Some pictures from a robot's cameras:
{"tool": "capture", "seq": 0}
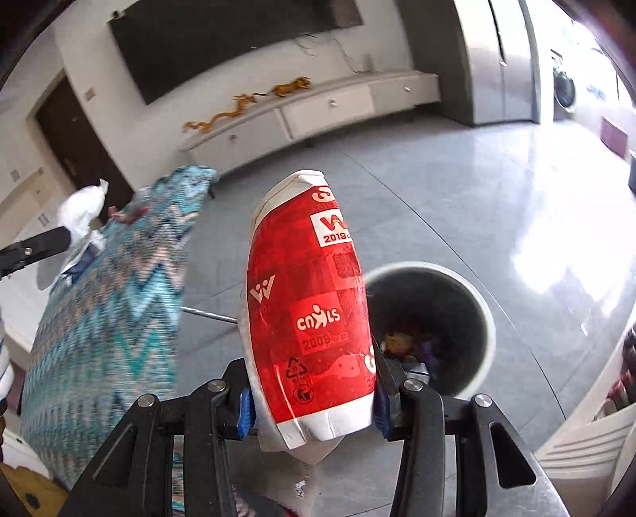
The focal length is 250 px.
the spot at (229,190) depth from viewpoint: 1.42 m
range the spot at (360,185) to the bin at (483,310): 0.88 m
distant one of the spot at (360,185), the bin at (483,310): The spot at (360,185)
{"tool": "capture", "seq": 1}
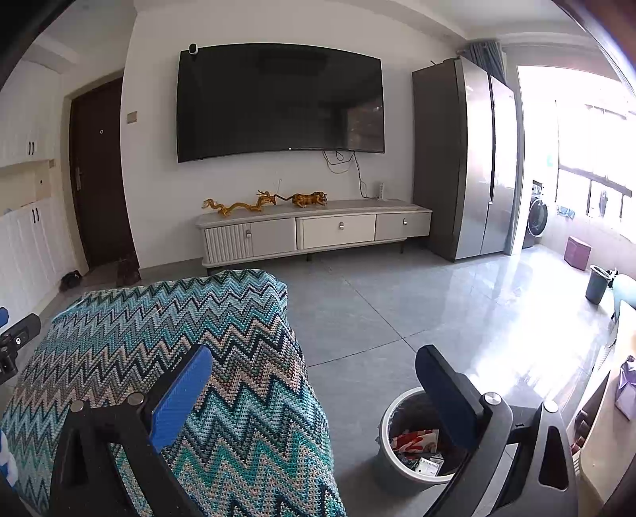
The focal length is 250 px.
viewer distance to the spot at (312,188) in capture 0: 0.12 m
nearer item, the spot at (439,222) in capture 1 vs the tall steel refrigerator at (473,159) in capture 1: The tall steel refrigerator at (473,159) in capture 1
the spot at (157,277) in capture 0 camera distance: 0.23 m
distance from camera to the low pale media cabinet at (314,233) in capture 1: 1.64 m
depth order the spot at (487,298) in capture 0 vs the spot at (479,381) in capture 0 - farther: The spot at (487,298) in capture 0
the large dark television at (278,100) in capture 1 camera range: 1.37 m
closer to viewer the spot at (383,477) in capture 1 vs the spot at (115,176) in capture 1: The spot at (383,477) in capture 1
